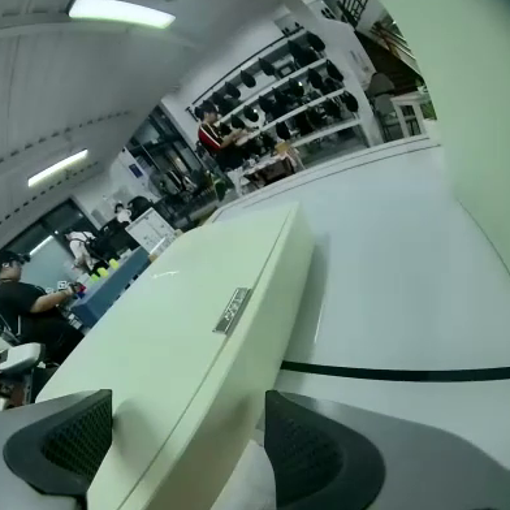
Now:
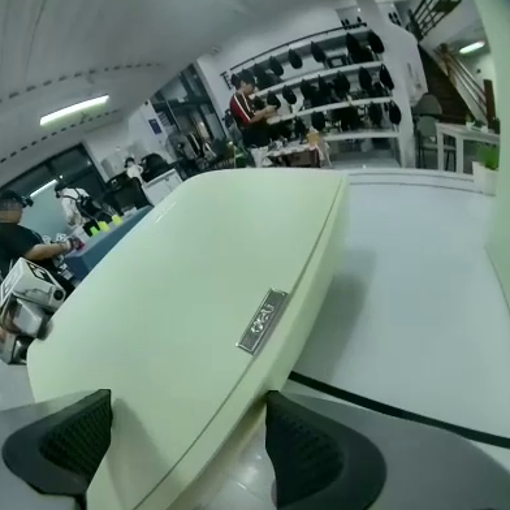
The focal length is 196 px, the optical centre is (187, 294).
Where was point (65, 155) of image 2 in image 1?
[57, 211]
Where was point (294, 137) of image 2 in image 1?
[264, 151]
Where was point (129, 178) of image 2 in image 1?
[119, 223]
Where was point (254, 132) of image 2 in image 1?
[226, 156]
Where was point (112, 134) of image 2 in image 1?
[97, 185]
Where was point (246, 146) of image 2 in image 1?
[222, 171]
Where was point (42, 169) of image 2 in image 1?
[37, 228]
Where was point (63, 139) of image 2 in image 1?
[52, 197]
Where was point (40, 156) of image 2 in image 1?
[34, 216]
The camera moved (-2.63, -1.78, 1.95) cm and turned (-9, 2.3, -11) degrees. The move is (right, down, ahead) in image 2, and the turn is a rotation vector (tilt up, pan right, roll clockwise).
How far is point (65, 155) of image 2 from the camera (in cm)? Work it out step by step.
In image 1: (57, 211)
Lens distortion: too large to triangulate
Depth by eye ≈ 341.2 cm
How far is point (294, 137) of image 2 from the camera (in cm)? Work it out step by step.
In image 1: (264, 151)
Lens distortion: too large to triangulate
Depth by eye ≈ 208.9 cm
